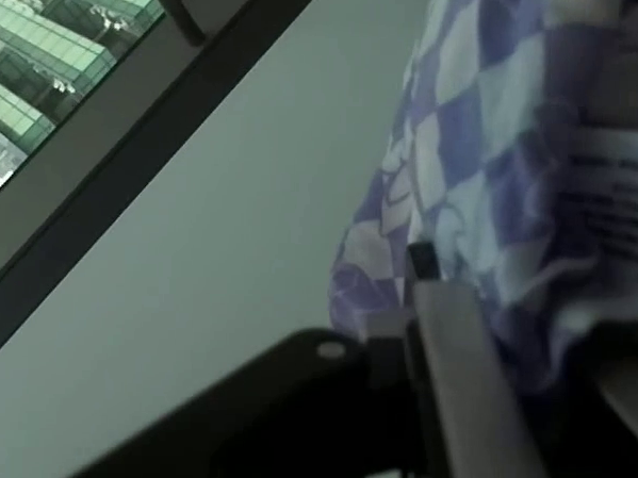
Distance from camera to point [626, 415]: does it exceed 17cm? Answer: no
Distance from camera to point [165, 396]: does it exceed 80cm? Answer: yes
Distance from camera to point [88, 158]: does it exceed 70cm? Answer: yes
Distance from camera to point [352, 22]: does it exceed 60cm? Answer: yes
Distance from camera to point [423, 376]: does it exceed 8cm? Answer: yes
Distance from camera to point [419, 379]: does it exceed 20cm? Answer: no
